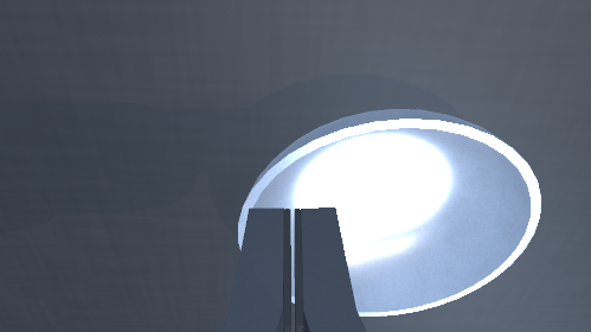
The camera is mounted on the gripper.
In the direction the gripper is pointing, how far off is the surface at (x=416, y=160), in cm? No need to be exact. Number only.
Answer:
4
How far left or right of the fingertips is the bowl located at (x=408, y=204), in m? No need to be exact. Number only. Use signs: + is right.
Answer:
0.04
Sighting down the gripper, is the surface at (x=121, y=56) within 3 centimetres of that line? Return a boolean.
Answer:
False
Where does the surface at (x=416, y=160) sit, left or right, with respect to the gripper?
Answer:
right
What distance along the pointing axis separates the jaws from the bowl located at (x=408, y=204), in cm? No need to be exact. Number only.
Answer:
4
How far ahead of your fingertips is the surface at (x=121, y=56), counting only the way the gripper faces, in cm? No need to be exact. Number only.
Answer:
5
